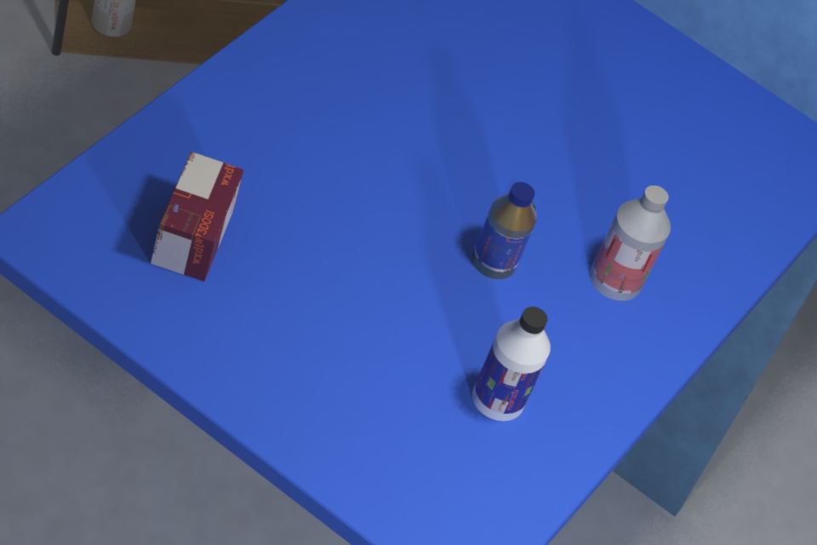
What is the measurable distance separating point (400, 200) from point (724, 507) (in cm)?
122.1

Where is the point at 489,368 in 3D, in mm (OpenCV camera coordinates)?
(95, 112, 2506)

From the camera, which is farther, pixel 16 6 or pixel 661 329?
pixel 16 6

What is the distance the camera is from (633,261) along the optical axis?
8.724 feet

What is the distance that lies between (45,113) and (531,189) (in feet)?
5.074

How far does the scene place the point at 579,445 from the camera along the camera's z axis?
8.386 feet

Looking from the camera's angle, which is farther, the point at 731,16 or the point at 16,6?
the point at 16,6

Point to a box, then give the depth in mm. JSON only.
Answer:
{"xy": [197, 216], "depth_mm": 2542}

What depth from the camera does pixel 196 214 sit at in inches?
100.17

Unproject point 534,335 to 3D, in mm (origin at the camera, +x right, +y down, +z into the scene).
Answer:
(145, 72, 2458)

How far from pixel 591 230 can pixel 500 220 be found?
0.206 meters

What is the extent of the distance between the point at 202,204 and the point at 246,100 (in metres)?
0.274

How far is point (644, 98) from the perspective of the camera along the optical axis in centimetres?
296.8

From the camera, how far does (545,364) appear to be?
8.605 ft

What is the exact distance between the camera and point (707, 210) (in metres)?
2.857

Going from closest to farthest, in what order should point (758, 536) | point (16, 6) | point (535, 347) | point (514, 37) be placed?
point (535, 347), point (514, 37), point (758, 536), point (16, 6)

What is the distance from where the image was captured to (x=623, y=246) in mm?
2649

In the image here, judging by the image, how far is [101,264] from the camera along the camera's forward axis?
2.562 metres
